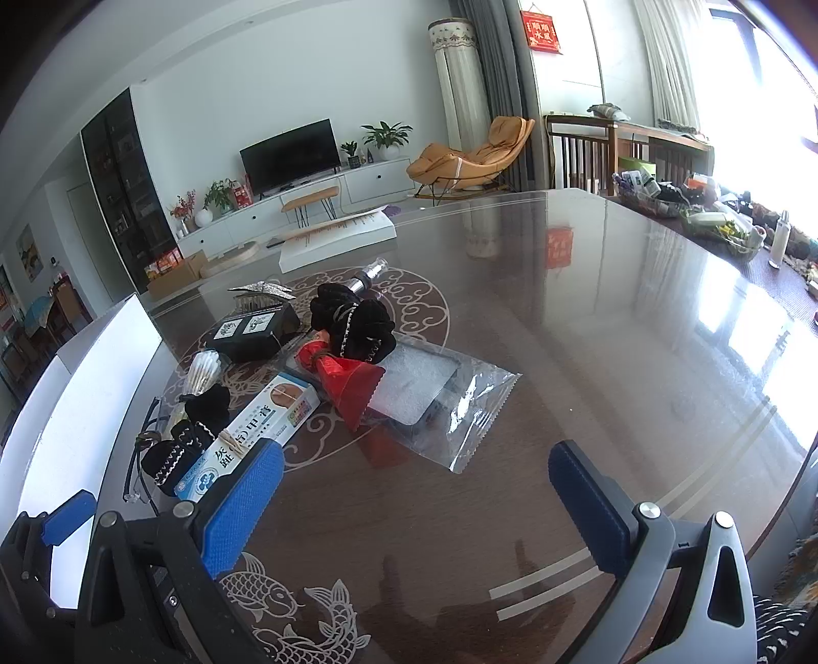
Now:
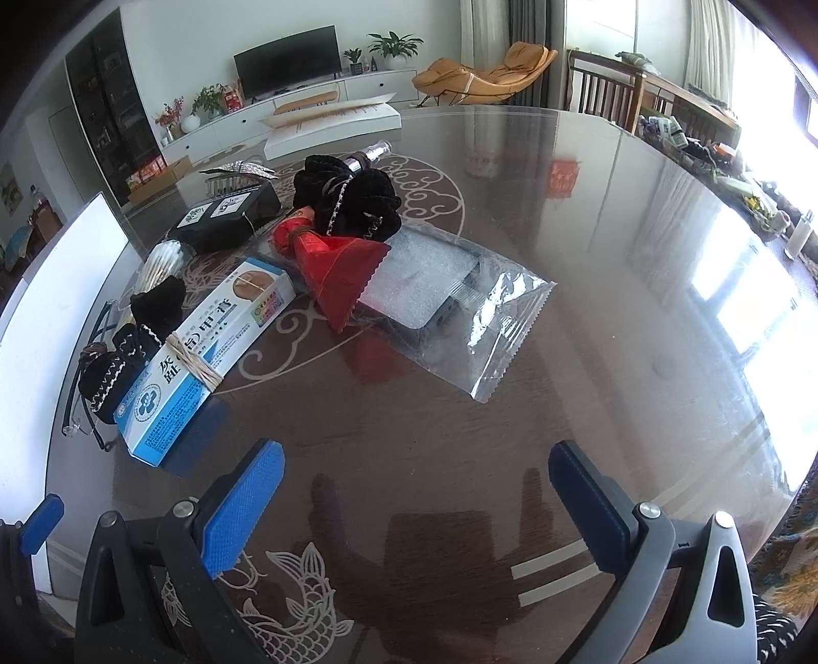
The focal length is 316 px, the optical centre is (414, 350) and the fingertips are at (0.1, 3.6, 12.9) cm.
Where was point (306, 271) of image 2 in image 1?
[327, 387]
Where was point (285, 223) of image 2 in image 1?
[307, 346]
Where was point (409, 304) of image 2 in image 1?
[405, 407]
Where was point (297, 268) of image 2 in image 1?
[319, 381]
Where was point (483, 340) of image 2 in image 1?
[459, 429]
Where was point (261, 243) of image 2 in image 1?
[288, 358]
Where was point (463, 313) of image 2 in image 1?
[444, 411]
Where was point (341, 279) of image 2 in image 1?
[353, 393]
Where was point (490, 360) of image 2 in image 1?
[464, 443]
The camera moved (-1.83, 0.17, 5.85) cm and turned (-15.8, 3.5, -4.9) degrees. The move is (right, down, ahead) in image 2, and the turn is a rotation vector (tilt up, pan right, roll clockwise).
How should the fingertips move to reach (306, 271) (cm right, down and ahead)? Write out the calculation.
Same point in image 1: (327, 387)
Lens distortion: too large to triangulate
Estimated depth ≈ 15.0 cm
Right of the camera ≈ -5.5 cm
Down from the camera ≈ -4.0 cm
Offset = (right, down, depth) − fingertips = (-5.5, -4.0, 15.0) − (0.1, 3.6, 12.9) = (-5.6, -7.6, 2.1) cm
Would closing now pinch that exact spot? no
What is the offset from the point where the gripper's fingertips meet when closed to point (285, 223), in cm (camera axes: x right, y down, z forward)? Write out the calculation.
Same point in image 1: (307, 346)
Lens distortion: too large to triangulate
Estimated depth ≈ 17.9 cm
Right of the camera ≈ -8.3 cm
Down from the camera ≈ -8.2 cm
Offset = (right, down, depth) − fingertips = (-8.3, -8.2, 17.9) − (0.1, 3.6, 12.9) = (-8.4, -11.8, 5.0) cm
Would closing now pinch that exact spot? no
